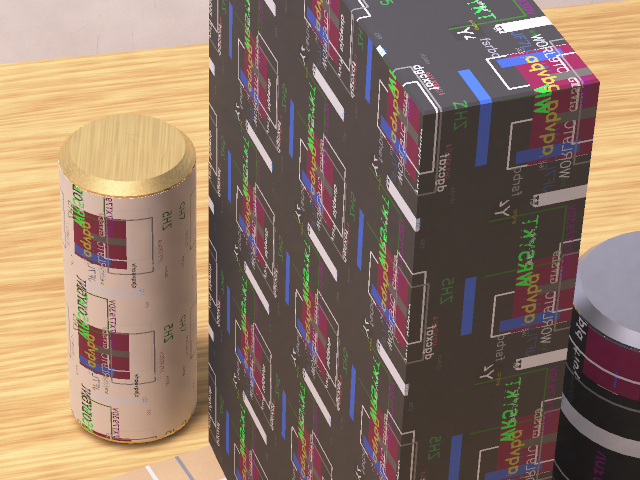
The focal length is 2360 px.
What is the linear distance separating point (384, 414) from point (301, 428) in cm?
9.8

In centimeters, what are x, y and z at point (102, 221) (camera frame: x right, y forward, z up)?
(-8.3, 89.8, 0.7)

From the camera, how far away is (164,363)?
94.5 cm

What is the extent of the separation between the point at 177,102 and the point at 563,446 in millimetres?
336

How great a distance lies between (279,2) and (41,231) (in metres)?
0.35

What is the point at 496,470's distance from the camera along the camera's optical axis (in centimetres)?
75.2

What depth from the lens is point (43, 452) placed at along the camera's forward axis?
96.6 centimetres

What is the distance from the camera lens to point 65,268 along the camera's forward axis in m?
0.93

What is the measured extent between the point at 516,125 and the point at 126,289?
0.936ft

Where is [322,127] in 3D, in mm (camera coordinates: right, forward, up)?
(1, 742, 35)

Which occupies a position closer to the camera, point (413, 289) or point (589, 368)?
point (413, 289)

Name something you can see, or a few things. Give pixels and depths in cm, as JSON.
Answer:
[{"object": "can", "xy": [130, 276], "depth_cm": 91.2}]

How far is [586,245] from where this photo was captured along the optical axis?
1087 millimetres

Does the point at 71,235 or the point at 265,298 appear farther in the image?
the point at 71,235

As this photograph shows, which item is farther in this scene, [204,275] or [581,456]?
[204,275]

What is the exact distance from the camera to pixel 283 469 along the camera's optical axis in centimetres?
86.6

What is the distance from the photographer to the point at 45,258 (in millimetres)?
1067

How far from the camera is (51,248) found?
3.522 ft
